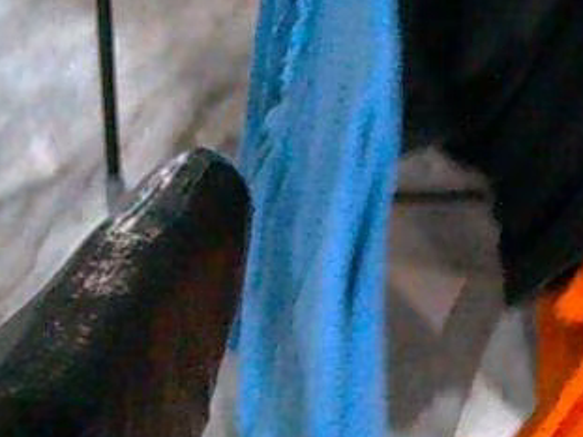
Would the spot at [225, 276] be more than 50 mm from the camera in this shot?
Yep

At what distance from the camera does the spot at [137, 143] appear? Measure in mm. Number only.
1119

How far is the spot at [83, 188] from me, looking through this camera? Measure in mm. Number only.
1059

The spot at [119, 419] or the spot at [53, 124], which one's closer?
spot at [119, 419]

